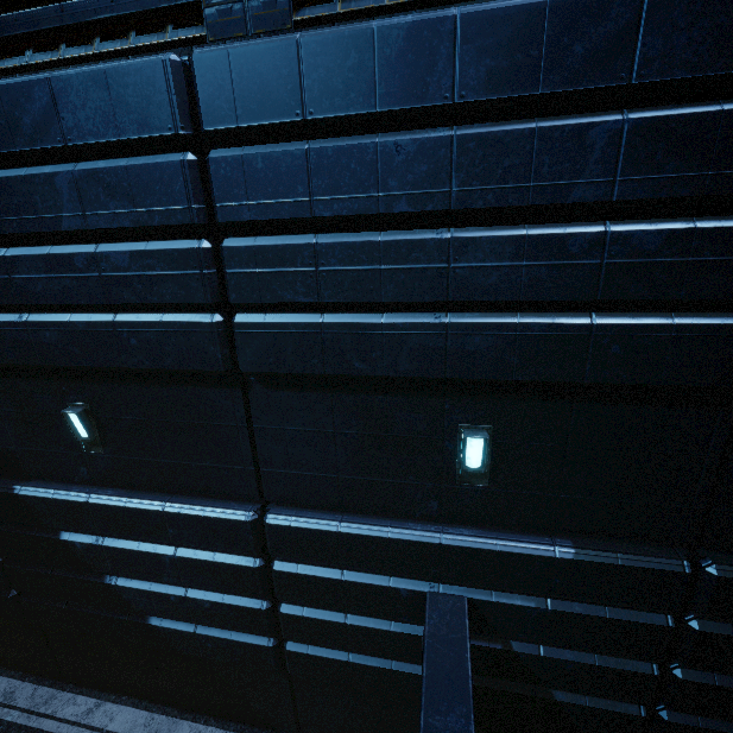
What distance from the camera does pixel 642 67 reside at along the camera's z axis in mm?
3264

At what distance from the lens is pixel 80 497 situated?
6.61 m

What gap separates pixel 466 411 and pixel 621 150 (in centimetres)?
311

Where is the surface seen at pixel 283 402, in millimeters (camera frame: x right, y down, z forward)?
(-1174, 502, 5356)

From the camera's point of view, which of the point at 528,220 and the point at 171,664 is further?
the point at 171,664

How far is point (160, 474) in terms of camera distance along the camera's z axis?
6.29 metres

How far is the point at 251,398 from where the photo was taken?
5441mm

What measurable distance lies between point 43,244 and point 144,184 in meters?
2.07

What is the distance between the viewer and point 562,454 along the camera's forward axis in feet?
15.8

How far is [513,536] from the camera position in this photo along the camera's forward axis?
536 centimetres

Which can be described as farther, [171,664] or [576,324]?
[171,664]

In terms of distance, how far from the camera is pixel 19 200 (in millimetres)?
4831

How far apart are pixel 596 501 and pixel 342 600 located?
4104 mm

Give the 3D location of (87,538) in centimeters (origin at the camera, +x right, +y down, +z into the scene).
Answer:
(-512, 316, 696)

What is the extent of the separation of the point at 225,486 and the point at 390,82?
19.2 feet

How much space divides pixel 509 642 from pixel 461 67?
7.50 m

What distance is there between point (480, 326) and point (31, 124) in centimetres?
580

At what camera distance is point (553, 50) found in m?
3.34

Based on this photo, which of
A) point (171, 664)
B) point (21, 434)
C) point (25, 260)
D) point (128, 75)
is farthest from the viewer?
point (171, 664)

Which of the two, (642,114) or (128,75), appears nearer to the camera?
(642,114)

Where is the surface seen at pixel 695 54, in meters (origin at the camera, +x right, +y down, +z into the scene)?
(2.75, -2.61, 3.17)

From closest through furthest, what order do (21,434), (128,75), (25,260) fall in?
(128,75), (25,260), (21,434)

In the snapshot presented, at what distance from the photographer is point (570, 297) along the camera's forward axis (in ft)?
13.1
